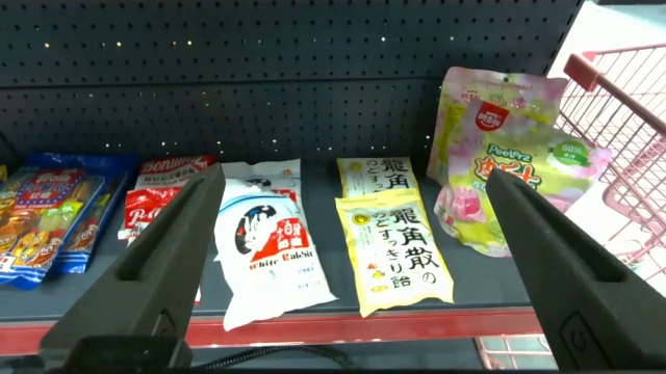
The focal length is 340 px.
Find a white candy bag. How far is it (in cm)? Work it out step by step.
Location: (266, 254)
Opposite edges: (244, 184), (280, 314)
Apparent size = sqrt((280 - 244)^2 + (314 - 184)^2) = 135 px
Actual size ≈ 18.0 cm
Depth = focal length * actual size / apparent size = 340 * 18.0 / 135 = 45.3 cm
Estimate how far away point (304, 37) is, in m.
0.466
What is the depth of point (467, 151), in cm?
44.6
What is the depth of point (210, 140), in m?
0.576
